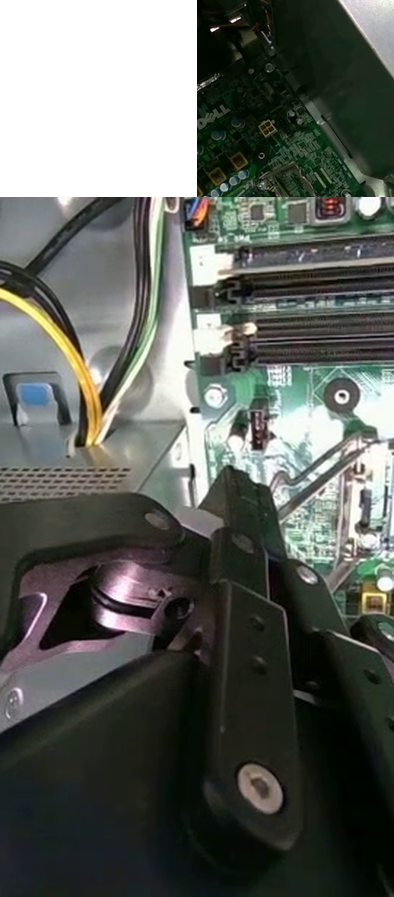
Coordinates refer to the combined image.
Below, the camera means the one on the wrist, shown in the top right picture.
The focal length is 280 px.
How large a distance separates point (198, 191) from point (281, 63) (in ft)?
0.381

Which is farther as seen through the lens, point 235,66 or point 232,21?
point 235,66

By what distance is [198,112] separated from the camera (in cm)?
22.6

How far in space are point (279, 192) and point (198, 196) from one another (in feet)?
0.186

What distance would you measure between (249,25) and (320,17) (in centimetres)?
9.5

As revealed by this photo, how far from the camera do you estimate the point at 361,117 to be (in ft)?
0.464

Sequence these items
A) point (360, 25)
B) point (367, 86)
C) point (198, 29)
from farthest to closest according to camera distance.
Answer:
point (198, 29)
point (367, 86)
point (360, 25)

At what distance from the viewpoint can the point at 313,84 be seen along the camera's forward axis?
0.638ft

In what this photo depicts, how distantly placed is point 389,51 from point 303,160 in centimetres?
14.8

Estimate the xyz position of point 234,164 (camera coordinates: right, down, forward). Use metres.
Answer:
(-0.044, 0.049, 0.211)

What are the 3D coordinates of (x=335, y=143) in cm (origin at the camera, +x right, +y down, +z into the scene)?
(3.3, 3.7, 22.7)

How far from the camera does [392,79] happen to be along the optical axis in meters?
0.089

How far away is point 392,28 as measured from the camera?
0.297 ft

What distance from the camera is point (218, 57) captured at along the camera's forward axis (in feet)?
0.551

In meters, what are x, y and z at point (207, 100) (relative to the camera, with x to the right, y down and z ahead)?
(-0.067, 0.002, 0.227)

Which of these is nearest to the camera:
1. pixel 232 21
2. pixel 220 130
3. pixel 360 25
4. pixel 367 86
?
pixel 360 25

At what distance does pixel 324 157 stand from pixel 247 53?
101 millimetres

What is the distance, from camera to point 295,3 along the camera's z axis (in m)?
0.131

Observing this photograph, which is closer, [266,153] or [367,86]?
[367,86]

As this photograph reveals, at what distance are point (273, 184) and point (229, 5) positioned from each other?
13.1cm

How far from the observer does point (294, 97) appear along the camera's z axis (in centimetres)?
23.0

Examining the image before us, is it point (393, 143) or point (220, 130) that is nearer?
point (393, 143)

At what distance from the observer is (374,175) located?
0.627 ft
